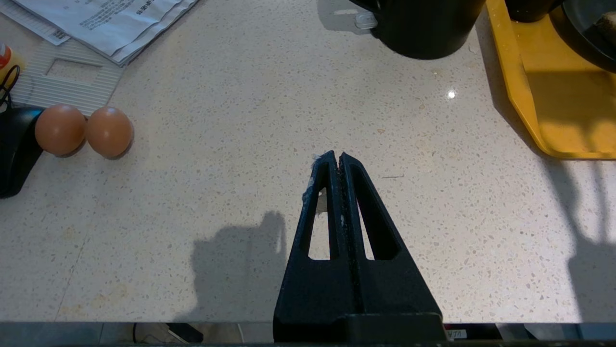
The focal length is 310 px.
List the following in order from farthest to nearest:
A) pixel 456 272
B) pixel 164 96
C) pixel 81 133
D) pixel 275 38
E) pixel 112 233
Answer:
pixel 275 38
pixel 164 96
pixel 81 133
pixel 112 233
pixel 456 272

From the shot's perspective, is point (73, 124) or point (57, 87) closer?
point (73, 124)

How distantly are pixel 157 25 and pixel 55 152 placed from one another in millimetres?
215

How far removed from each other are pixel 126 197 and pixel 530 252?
0.44m

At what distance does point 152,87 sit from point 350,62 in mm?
260

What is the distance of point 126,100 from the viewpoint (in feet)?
1.30

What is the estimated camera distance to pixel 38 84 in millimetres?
403

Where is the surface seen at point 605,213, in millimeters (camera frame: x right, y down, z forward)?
(327, 43, 334)

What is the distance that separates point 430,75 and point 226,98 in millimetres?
265

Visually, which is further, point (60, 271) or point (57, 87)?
point (57, 87)

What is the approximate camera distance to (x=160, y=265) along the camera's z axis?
12.68 inches

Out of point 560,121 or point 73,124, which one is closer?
point 73,124

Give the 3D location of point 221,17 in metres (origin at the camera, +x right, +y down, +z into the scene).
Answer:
(-0.121, -0.226, 0.448)

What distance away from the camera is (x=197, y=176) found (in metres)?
0.36

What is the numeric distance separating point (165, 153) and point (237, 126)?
0.09m

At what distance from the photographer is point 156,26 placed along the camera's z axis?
434 mm

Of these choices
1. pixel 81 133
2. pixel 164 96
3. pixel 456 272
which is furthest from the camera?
pixel 164 96

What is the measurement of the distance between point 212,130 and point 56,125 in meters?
0.17

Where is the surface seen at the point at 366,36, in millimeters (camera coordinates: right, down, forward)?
(85, -191, 433)

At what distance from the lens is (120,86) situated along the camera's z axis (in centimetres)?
40.4

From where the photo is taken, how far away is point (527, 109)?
0.35 meters

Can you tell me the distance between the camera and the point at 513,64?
14.69 inches

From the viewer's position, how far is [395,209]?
1.111ft
